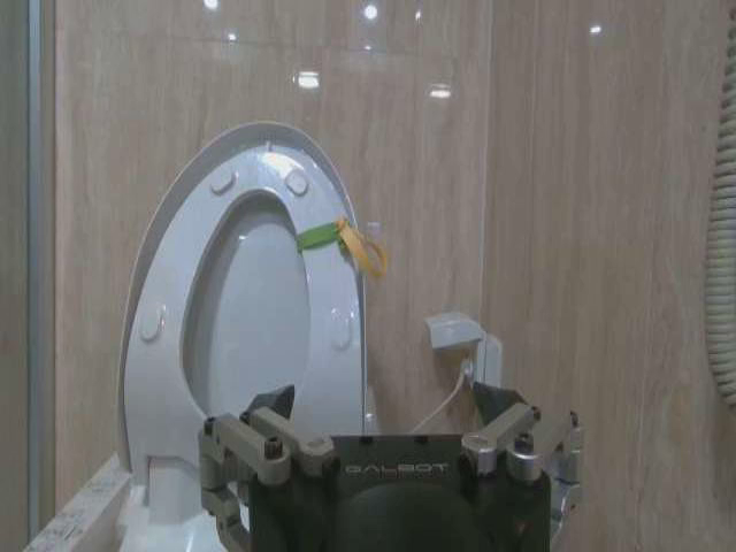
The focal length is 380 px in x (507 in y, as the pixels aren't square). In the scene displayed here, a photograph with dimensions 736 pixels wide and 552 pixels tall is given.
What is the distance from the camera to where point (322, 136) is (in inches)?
37.23

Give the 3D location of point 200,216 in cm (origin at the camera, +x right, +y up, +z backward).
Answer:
(-29.7, 8.7, -64.2)

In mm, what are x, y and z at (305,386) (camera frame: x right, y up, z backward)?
(-104, -120, -577)

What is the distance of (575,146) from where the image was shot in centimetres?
56.0

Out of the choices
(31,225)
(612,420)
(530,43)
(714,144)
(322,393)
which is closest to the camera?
(714,144)

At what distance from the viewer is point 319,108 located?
94.3 centimetres

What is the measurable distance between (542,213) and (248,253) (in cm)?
52.7

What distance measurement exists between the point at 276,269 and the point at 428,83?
557 millimetres

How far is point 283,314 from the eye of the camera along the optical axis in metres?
0.657

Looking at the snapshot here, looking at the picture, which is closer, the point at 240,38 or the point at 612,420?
the point at 612,420

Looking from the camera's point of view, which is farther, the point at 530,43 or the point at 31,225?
the point at 31,225

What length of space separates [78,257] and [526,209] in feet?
3.547

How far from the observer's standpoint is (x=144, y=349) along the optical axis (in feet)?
1.922

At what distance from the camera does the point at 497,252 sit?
876 millimetres

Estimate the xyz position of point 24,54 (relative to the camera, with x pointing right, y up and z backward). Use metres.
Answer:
(-0.817, 0.404, -0.865)

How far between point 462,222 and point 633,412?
59.5cm

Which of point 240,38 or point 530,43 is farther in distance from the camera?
point 240,38

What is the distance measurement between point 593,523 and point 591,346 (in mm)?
174

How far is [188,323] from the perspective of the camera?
61.1 centimetres

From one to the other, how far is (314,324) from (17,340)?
830mm

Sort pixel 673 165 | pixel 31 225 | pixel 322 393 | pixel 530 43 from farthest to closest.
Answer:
pixel 31 225
pixel 530 43
pixel 322 393
pixel 673 165

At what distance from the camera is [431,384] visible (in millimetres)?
979

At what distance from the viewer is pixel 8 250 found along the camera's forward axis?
0.876m
